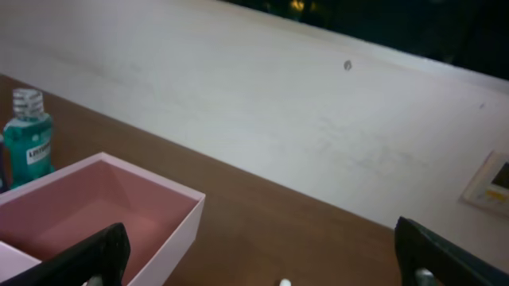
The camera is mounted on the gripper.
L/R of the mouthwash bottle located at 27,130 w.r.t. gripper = left
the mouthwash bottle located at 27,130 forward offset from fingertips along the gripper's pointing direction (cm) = 26.0
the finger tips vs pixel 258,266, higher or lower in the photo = higher
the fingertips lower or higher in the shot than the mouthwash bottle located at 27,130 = lower
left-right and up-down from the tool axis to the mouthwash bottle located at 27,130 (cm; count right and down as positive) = -31.9, 6.4
